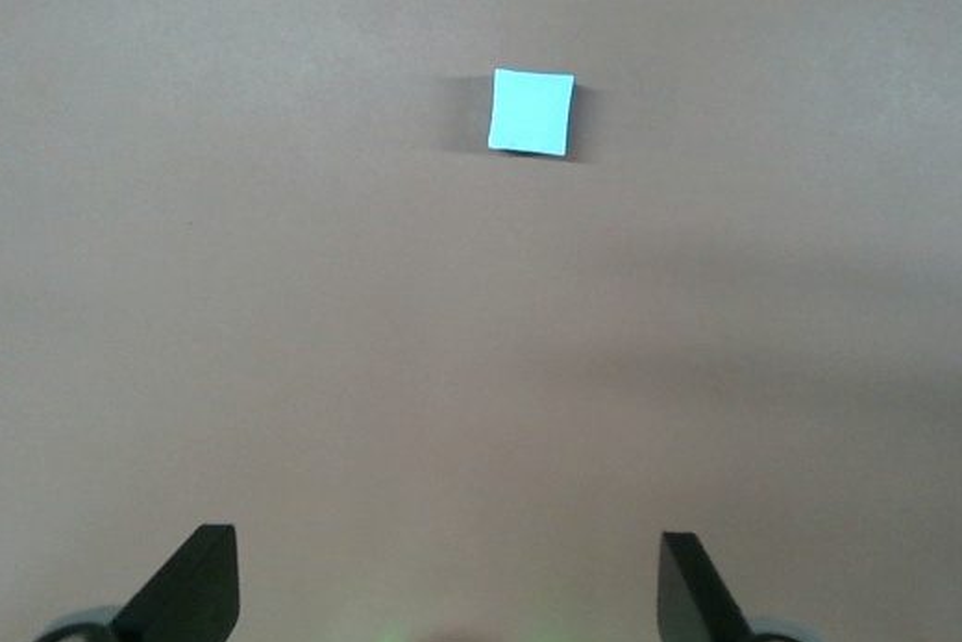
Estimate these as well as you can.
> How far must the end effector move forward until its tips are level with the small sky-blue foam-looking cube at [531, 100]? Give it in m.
Approximately 0.398 metres.
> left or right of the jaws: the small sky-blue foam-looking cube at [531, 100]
Right.
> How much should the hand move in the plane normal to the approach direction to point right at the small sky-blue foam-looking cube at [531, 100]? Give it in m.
Right by 0.038 metres / up by 0.181 metres.
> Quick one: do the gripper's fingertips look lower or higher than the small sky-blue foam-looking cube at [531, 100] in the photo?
Lower.
